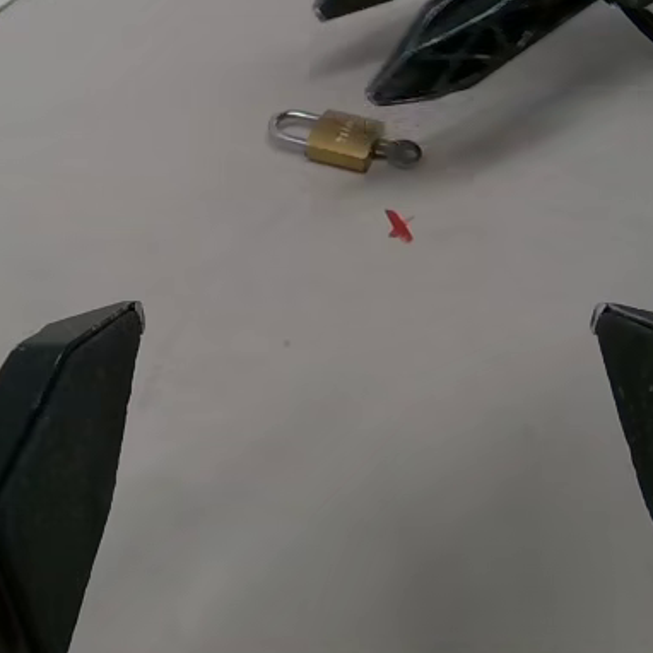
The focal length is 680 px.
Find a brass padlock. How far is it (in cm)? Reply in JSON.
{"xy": [341, 141], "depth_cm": 23.9}
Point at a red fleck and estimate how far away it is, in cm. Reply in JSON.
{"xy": [402, 231], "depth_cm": 22.8}
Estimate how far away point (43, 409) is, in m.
0.067
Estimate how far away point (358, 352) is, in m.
0.199
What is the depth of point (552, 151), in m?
0.248
